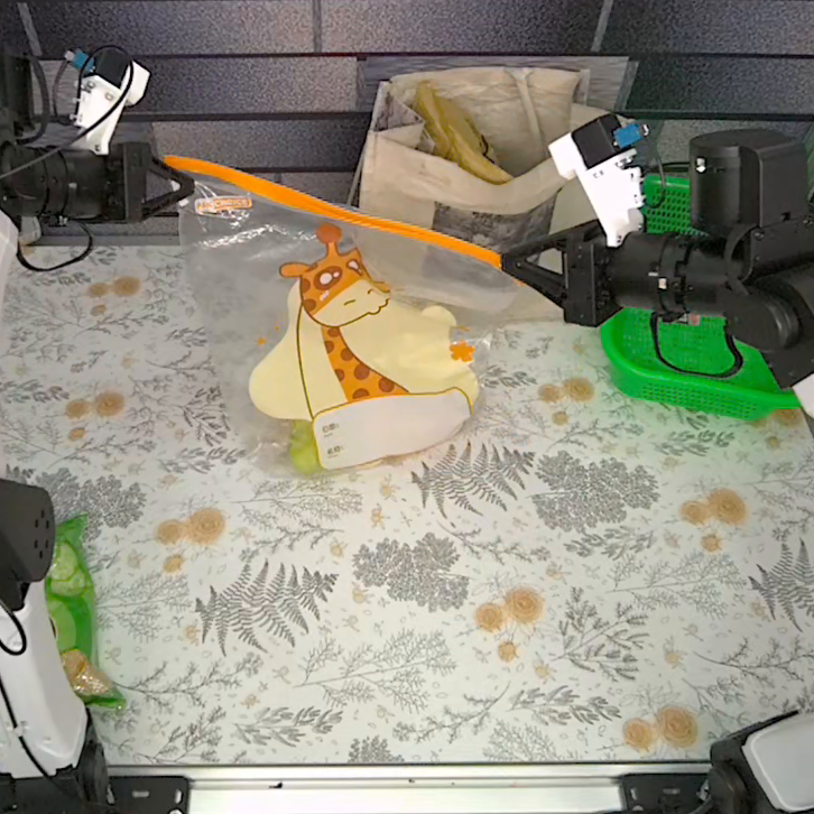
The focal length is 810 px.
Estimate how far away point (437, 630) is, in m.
0.870
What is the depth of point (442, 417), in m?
0.940
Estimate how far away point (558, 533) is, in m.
0.943
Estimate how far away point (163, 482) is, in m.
0.984
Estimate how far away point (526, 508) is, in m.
0.959
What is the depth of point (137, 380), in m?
1.076
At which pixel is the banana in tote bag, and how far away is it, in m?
(454, 135), 0.965 m
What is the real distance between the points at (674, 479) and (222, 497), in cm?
54.6
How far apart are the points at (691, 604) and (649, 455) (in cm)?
18.6
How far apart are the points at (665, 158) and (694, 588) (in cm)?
59.9
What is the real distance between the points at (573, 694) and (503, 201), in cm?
52.1
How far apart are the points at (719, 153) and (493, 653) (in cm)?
57.6
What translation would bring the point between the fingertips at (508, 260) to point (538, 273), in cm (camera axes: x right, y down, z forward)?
2.3, 1.1, -1.1
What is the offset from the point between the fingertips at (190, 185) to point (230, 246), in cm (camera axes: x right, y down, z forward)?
3.3, 5.4, 3.5
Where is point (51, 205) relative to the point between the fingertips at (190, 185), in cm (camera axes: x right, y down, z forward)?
-8.9, 3.5, -11.9
